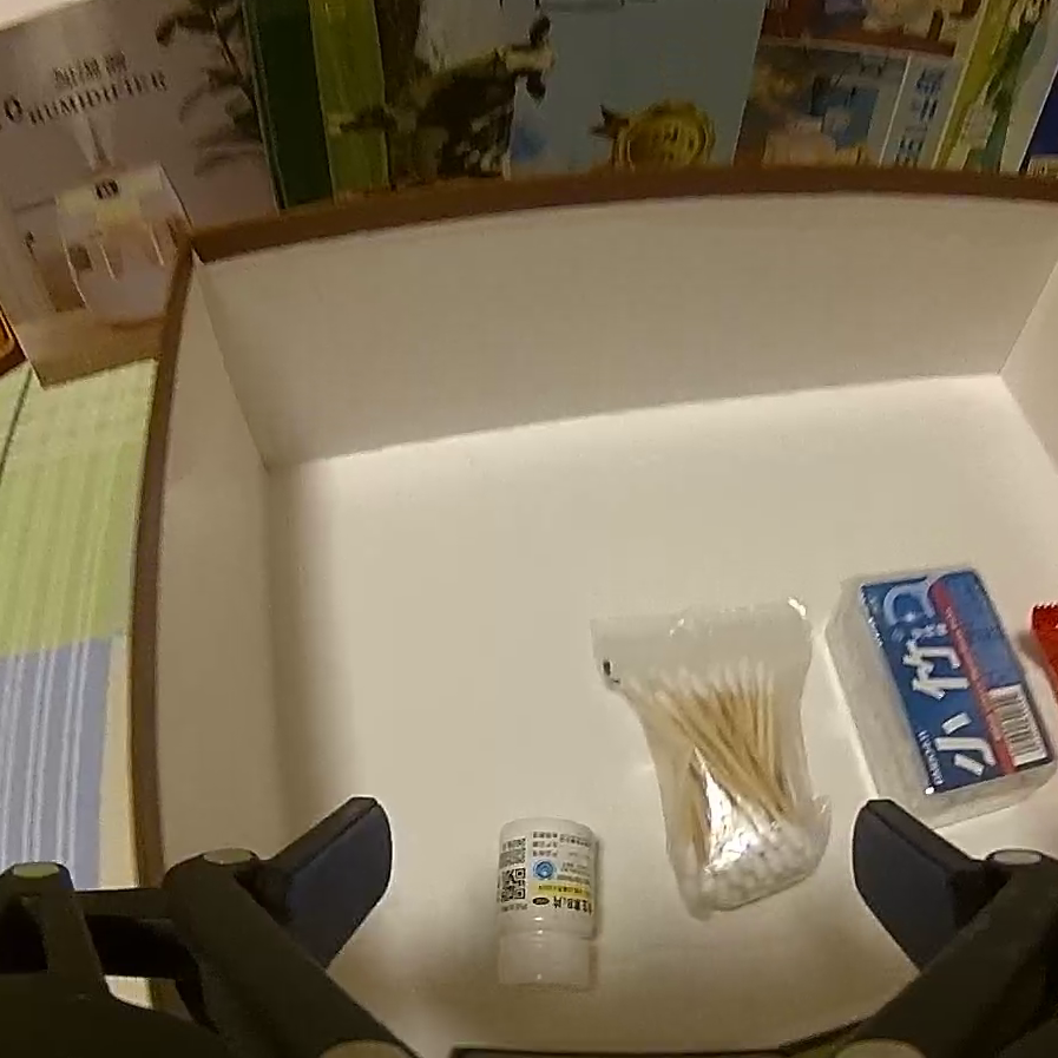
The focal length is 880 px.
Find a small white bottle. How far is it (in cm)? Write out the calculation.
Location: (545, 902)
Edge pixels: (497, 903), (599, 905)
Size in the image = √((599 − 497)² + (905 − 903)²) = 102 px
Real size ≈ 2.8 cm
Depth = focal length × real size ÷ size in the image = 880 × 2.8 ÷ 102 = 24.2 cm
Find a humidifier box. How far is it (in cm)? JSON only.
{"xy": [80, 181], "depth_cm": 26.6}
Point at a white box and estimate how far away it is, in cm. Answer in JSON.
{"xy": [635, 322], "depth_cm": 31.0}
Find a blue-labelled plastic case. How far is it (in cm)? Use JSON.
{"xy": [944, 698], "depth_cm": 26.5}
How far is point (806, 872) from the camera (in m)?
0.258
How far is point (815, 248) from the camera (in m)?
0.297
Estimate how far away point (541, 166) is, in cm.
34.0
